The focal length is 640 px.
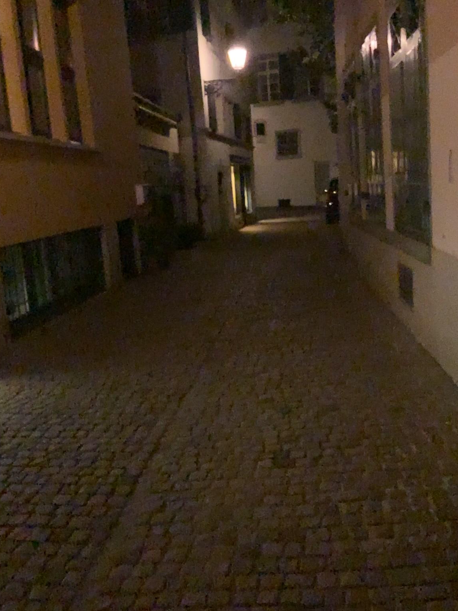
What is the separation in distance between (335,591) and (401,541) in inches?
16.2

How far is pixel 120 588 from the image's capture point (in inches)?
99.4

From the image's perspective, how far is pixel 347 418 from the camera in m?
3.94

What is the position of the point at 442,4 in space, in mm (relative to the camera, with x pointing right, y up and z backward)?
(1307, 1841, -3866)

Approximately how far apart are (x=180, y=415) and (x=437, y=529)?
2.03 m

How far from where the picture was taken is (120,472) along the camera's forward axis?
353 cm

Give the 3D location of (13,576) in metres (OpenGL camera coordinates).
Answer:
(-0.88, -1.11, -2.67)

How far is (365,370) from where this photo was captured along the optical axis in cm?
481

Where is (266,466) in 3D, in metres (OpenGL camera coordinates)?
(0.20, -0.85, -3.43)

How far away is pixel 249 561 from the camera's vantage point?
8.51ft

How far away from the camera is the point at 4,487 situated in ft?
11.3

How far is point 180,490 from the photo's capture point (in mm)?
3267

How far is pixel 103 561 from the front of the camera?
8.92 ft

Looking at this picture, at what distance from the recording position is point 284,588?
2400 mm
